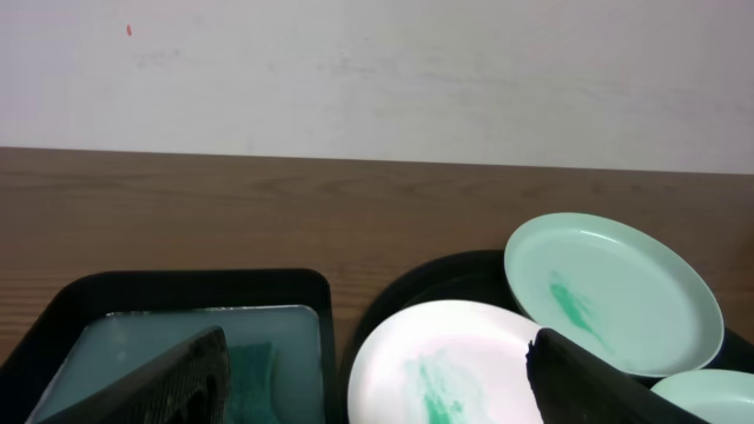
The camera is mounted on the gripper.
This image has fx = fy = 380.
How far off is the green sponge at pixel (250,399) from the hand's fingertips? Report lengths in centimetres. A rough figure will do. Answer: 18
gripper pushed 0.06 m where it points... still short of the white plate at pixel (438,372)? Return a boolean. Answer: true
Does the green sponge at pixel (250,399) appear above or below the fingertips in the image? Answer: below
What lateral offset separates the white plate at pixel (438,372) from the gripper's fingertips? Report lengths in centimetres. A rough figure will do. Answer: right by 4
